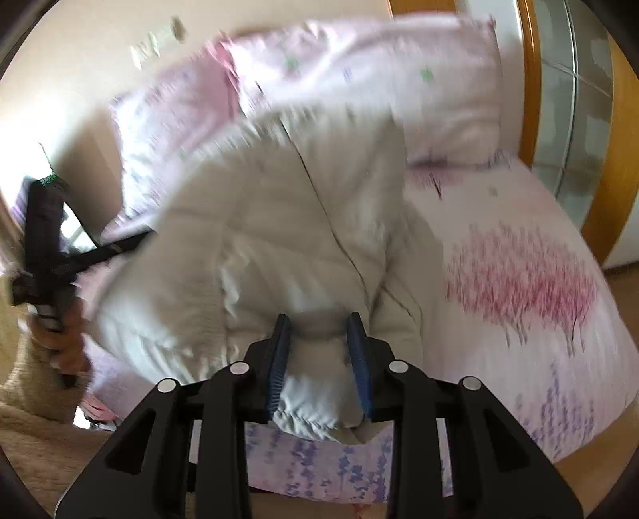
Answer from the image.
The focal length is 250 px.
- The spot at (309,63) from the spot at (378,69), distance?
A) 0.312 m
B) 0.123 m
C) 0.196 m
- B) 0.123 m
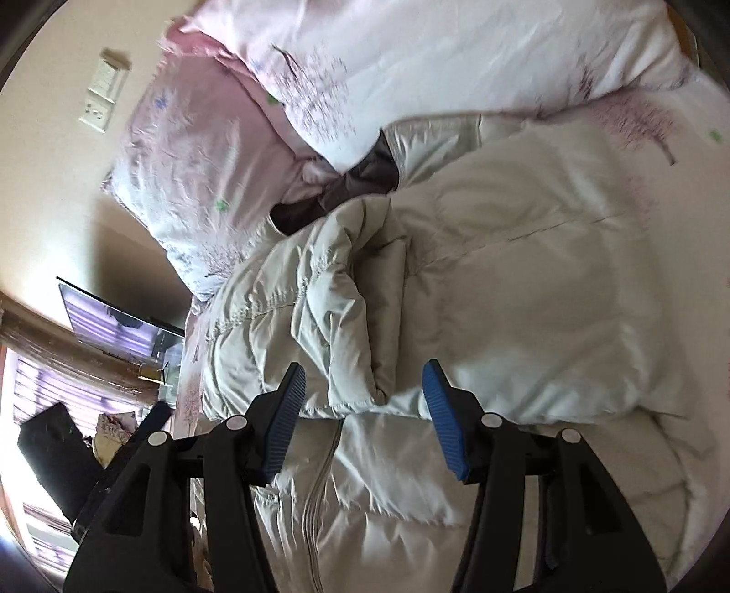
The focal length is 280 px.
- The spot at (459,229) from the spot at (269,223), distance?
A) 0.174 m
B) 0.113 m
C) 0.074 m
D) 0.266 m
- D) 0.266 m
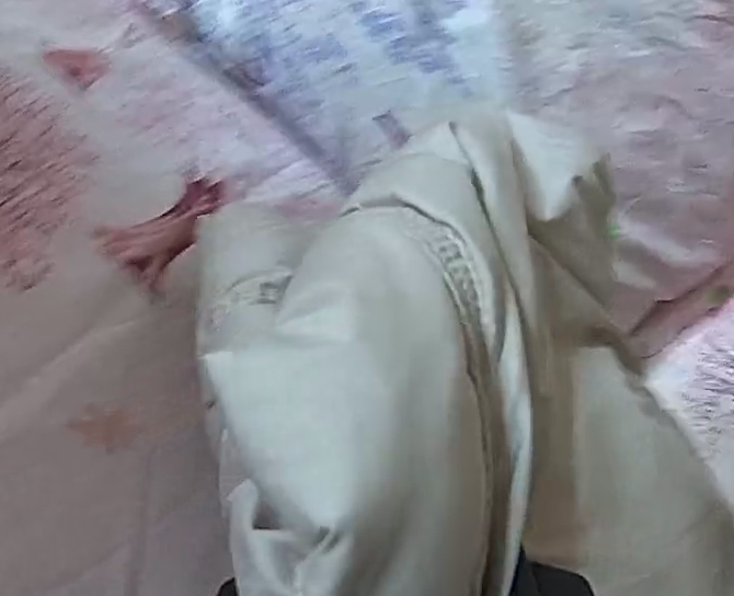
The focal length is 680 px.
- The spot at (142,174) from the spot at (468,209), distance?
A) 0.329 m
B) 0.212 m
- B) 0.212 m
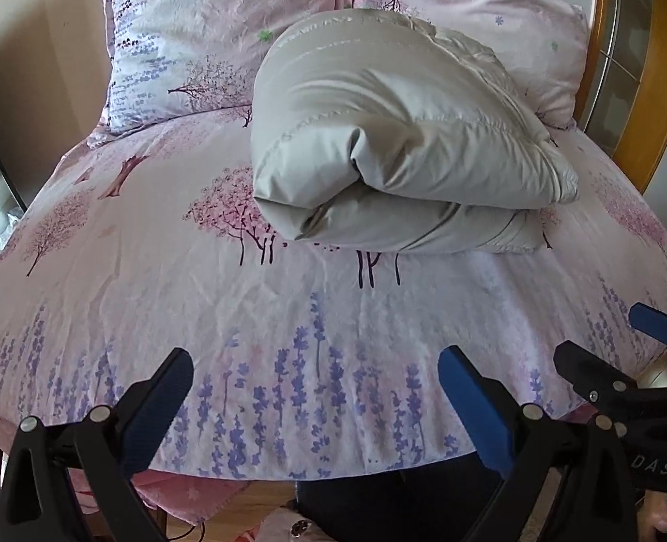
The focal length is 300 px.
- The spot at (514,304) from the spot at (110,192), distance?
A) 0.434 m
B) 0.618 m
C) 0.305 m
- A) 0.434 m
